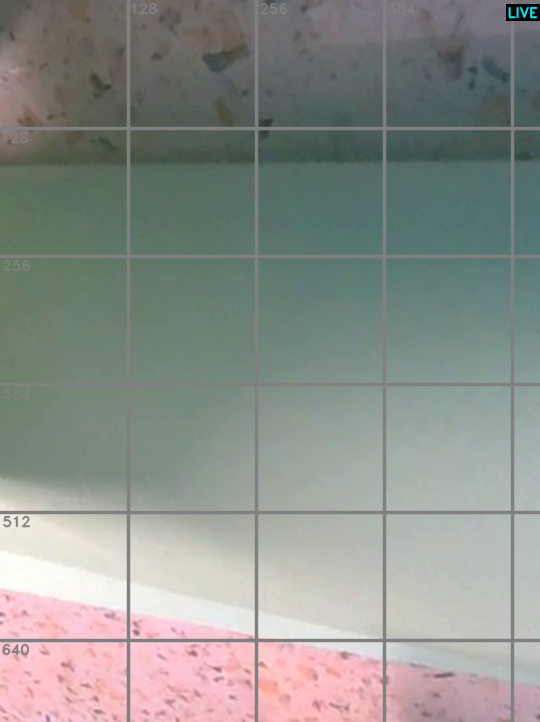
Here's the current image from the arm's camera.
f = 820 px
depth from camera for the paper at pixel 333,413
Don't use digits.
Three inches.
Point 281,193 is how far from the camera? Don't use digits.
Three inches.
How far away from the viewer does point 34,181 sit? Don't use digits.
Four inches.
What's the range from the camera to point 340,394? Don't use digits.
Three inches.
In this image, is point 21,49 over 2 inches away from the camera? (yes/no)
Yes.
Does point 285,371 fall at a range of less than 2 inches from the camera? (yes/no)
No.
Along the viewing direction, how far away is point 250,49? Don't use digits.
Three inches.
